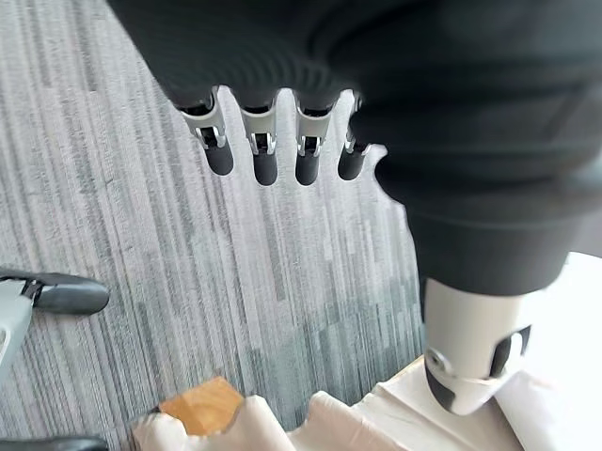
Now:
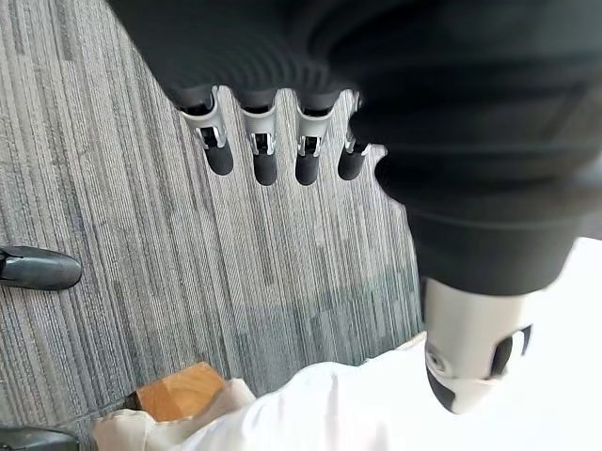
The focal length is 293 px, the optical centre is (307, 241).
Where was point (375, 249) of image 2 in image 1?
[381, 262]
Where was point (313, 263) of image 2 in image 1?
[322, 278]
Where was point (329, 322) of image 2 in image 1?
[337, 335]
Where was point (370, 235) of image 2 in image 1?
[375, 249]
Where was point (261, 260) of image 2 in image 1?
[273, 277]
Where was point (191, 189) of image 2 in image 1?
[209, 211]
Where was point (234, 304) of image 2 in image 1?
[248, 321]
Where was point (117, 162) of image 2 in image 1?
[141, 188]
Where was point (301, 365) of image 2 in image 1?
[310, 377]
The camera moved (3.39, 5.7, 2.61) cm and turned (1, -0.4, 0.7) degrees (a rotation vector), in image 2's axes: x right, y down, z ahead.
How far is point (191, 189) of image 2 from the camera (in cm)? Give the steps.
Same point in image 1: (209, 211)
Lens distortion: small
Corrected for the turn = (209, 211) rotated by (-1, 0.4, -0.7) degrees = (211, 217)
Shift in y = 217 − 189 = 28 px
Pixels from centre = 217 − 241 = -24 px
Depth = (focal length × move down − pixels from centre × move ahead) ÷ shift = (293 × 5.7 − (-24) × 2.61) ÷ 28 = (1670.1 − (-62.64)) ÷ 28 = 1732.74 ÷ 28 = 61.9 cm
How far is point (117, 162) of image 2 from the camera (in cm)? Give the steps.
Same point in image 1: (141, 188)
Lens distortion: small
Corrected for the turn = (141, 188) rotated by (-1, 0.4, -0.7) degrees = (144, 195)
Shift in y = 195 − 162 = 33 px
Pixels from centre = 195 − 241 = -46 px
Depth = (focal length × move down − pixels from centre × move ahead) ÷ shift = (293 × 5.7 − (-46) × 2.61) ÷ 33 = (1670.1 − (-120.06)) ÷ 33 = 1790.16 ÷ 33 = 54.2 cm
